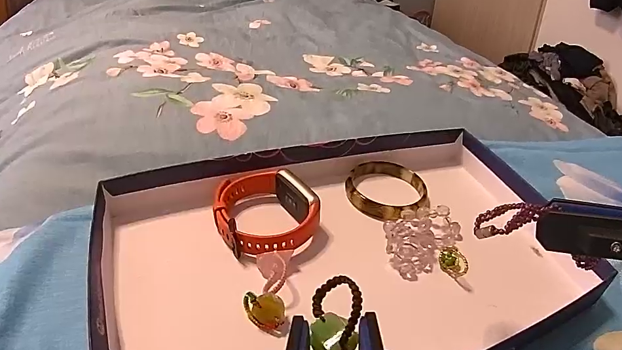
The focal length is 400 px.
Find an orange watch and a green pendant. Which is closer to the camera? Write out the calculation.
Orange watch: pixel (295, 196), depth: about 25.8 cm
Green pendant: pixel (325, 335), depth: about 12.7 cm
Compare the depths: 12.7 < 25.8
Closer: green pendant
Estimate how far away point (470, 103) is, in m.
0.690
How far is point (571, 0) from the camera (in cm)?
143.2
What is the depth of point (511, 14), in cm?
180.9
